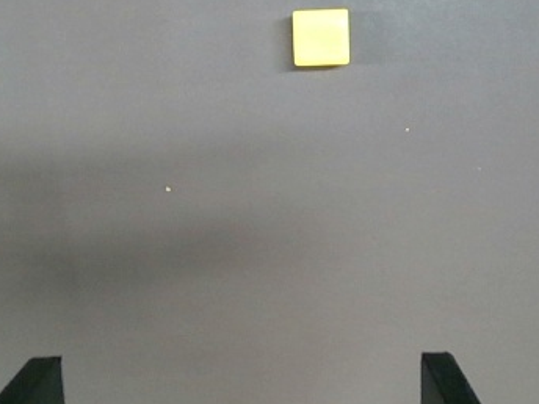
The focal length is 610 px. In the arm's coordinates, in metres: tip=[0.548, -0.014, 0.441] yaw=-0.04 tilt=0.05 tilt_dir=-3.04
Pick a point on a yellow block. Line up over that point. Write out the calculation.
Yellow block: at (318, 28)
Spot straight below the gripper: (289, 150)
Offset right in the image ≈ 0.028 m
Offset up in the image ≈ 0.115 m
Image right, in the arm's axes = (cos(yaw), sin(yaw)) = (cos(-0.04), sin(-0.04)) = (0.999, -0.040)
Image up, in the arm's axes = (-sin(yaw), cos(yaw)) = (0.040, 0.999)
Move = offset right * image right + offset up * image up = 0.028 * (0.999, -0.040) + 0.115 * (0.040, 0.999) = (0.033, 0.114) m
New position = tip + move = (0.548, -0.014) + (0.033, 0.114) = (0.581, 0.100) m
Distance to move = sqrt(0.033^2 + 0.114^2) = 0.119 m
Lined up already (within 0.02 m)? 0.119 >= 0.02, so no
